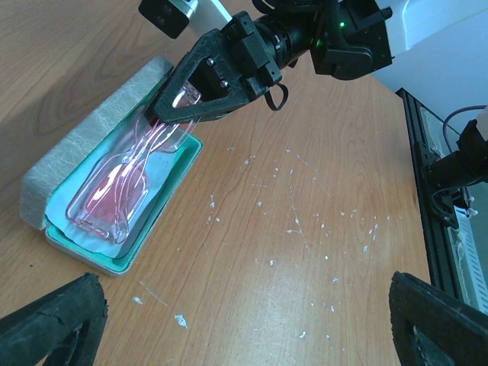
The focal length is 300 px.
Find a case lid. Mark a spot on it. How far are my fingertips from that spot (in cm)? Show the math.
Where the fingertips would meet: pixel (245, 293), depth ≈ 9.5 cm
Case lid: pixel (49, 171), depth ≈ 16.4 cm
Forward = object depth − fingertip depth = 16.4 − 9.5 = 6.9 cm
Right of the fingertips ≈ -10.8 cm
Down from the fingertips ≈ -4.2 cm
Distance = √(forward² + right² + down²) = √(6.9² + (-10.8)² + (-4.2)²) = 13.5 cm
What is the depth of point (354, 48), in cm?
28.6
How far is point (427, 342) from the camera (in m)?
0.079
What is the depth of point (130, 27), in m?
0.384
